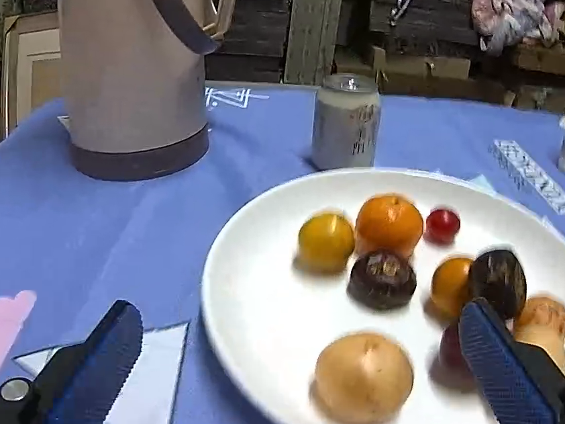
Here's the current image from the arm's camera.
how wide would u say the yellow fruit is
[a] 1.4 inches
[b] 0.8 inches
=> a
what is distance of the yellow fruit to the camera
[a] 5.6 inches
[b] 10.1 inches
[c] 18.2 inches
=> b
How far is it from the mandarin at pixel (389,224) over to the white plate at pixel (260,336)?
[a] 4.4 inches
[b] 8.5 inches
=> a
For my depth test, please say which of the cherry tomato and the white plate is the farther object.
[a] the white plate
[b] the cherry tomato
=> b
